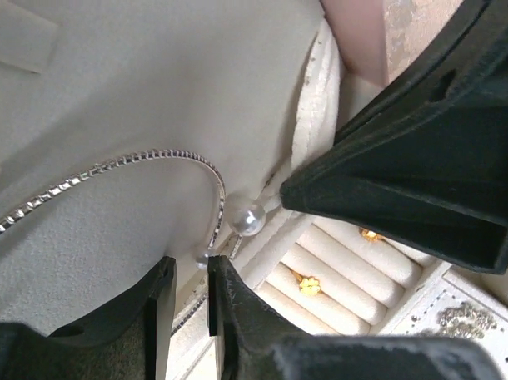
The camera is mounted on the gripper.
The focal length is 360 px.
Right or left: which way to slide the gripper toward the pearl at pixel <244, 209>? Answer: Right
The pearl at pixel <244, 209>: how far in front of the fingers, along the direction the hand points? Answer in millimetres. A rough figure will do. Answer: About 24mm
